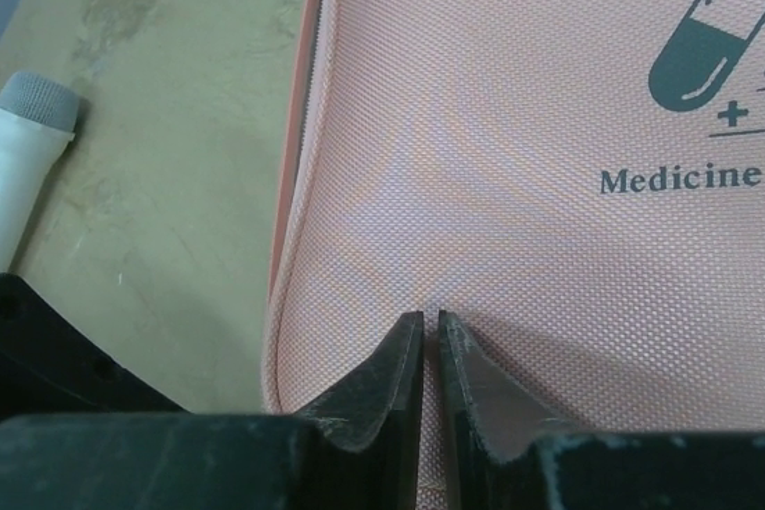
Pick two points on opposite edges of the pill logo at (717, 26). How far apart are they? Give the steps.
Physical span: about 1.9 cm
Edge pixels: (688, 7), (747, 47)
Apparent span = sqrt((747 - 688)^2 + (47 - 7)^2) = 71 px
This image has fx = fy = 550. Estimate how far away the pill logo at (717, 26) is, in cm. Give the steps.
Distance from the camera = focal length * physical span / apparent span = 550 * 1.9 / 71 = 14.7 cm
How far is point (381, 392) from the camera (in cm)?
9.7
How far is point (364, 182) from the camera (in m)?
0.170
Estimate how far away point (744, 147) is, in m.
0.133
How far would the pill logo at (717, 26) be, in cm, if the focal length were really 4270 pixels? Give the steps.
Distance from the camera = focal length * physical span / apparent span = 4270 * 1.9 / 71 = 114.3 cm
